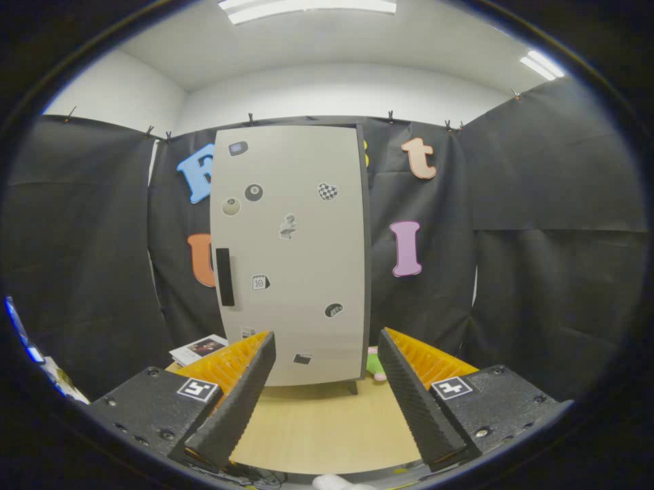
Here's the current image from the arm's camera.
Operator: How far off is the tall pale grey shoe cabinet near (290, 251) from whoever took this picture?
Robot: about 38.3 cm
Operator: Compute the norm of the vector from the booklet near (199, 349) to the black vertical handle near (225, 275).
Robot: about 62.0 cm
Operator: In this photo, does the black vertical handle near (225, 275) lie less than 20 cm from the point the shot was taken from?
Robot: no
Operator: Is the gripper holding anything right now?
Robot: No, its jaws are open and there is nothing between them.
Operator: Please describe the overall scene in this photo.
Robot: A pale grey cabinet with a black handle and several stickers stands on a light wooden surface. Black sheets hang behind and around it, with large colourful letters on the back one. The open jaws of a black and orange gripper reach in from the bottom of the view.
